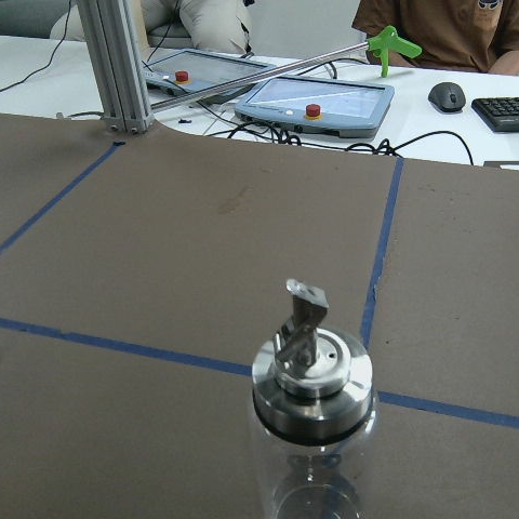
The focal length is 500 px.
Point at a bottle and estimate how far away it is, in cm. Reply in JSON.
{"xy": [313, 406], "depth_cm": 19.9}
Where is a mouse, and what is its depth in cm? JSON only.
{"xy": [448, 97], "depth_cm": 106.8}
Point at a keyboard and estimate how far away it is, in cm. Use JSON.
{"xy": [505, 114], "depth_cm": 101.4}
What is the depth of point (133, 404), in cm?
38.7
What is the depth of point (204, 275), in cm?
50.6
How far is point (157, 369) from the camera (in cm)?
41.4
